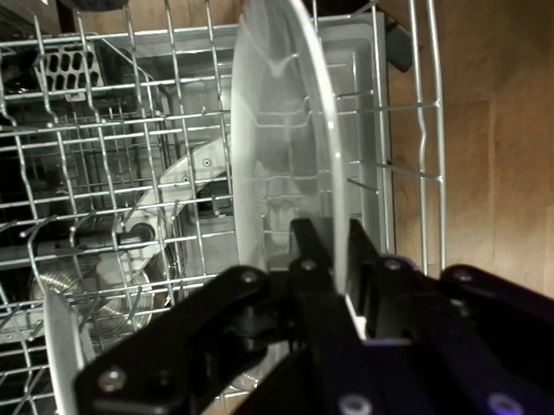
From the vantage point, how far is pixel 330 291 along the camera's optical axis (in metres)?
0.109

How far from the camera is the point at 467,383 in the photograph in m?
0.076

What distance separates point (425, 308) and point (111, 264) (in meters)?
0.441

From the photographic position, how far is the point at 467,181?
1146 millimetres

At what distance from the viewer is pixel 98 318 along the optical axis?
46.2cm

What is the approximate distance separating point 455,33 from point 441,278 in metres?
1.111

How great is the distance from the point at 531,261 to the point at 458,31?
2.148ft

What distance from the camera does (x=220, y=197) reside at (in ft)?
1.544

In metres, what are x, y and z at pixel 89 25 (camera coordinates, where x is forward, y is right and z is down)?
(0.939, -0.425, -0.414)

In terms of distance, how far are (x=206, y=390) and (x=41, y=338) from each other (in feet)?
1.528

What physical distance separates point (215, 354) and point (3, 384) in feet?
1.564

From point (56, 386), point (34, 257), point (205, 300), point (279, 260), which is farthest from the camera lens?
point (34, 257)

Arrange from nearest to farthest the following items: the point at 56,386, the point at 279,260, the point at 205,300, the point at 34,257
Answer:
the point at 205,300 → the point at 279,260 → the point at 56,386 → the point at 34,257

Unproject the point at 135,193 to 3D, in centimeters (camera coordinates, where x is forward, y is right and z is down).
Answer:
(54.3, -18.4, -1.9)

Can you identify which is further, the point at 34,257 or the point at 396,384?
the point at 34,257

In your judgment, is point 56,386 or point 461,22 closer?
point 56,386

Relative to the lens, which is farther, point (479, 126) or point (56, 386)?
point (479, 126)

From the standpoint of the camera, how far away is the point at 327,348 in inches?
3.38

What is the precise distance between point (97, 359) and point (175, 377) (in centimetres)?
1.7

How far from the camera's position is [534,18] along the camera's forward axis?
3.603 ft

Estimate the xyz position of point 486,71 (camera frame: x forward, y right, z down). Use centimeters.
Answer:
(110.1, 52.5, -34.3)

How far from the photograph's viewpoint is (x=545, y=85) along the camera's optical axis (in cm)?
113.0

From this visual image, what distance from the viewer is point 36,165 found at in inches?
29.84
